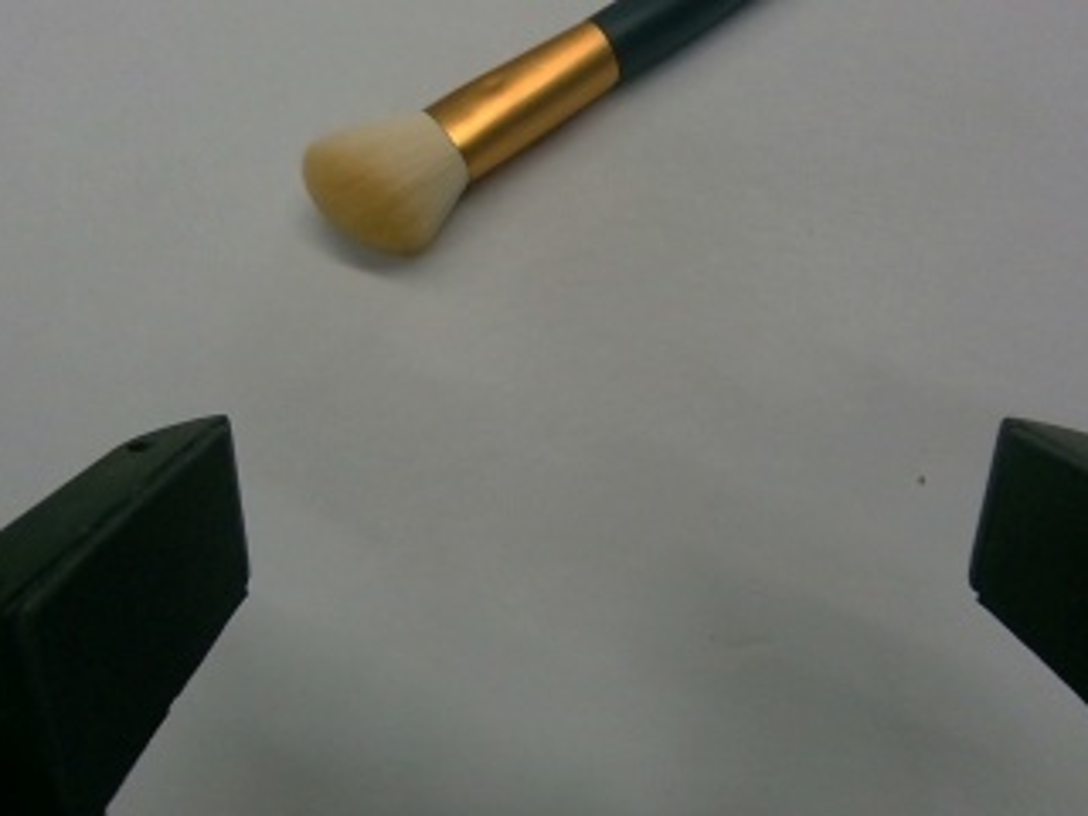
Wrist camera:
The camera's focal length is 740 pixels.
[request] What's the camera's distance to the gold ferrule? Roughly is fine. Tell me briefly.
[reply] 173 mm, roughly.
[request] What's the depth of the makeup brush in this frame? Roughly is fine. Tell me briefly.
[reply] Maybe 162 mm.
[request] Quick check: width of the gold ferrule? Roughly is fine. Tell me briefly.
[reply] 18 mm wide.
